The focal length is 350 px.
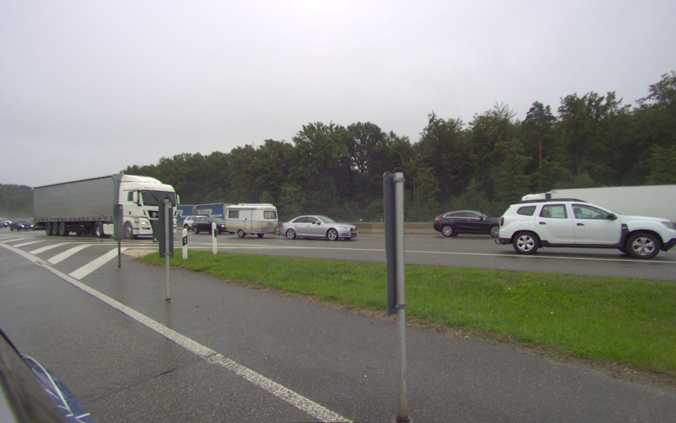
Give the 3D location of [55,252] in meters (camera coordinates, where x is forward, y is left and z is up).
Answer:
(14.50, 11.43, -1.70)

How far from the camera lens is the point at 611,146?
73.9m

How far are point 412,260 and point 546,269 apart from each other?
2.99 meters

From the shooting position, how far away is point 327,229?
61.9ft

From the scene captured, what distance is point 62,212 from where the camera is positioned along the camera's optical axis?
26316 mm

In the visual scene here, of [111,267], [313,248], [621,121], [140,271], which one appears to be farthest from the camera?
[621,121]

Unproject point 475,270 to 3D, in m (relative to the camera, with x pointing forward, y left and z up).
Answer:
(7.04, -2.87, -1.18)

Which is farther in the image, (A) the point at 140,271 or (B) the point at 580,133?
(B) the point at 580,133

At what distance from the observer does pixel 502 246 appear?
10677mm

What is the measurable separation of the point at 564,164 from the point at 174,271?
8383cm

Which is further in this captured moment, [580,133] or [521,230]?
[580,133]

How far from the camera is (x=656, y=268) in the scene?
23.4 ft

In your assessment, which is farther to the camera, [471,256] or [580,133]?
[580,133]

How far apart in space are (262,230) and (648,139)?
84130mm

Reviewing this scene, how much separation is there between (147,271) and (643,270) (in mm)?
11136

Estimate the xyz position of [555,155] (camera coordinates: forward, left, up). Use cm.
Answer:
(7477, -4744, 1134)

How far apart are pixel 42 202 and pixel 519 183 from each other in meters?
68.0

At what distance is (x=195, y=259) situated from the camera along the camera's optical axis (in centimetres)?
1043

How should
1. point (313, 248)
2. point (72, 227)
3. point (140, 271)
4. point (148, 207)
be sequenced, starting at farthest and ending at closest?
1. point (72, 227)
2. point (148, 207)
3. point (313, 248)
4. point (140, 271)

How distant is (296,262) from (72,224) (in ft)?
84.5

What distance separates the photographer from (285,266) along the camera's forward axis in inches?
354

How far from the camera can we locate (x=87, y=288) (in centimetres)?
738

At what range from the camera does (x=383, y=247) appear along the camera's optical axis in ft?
46.5
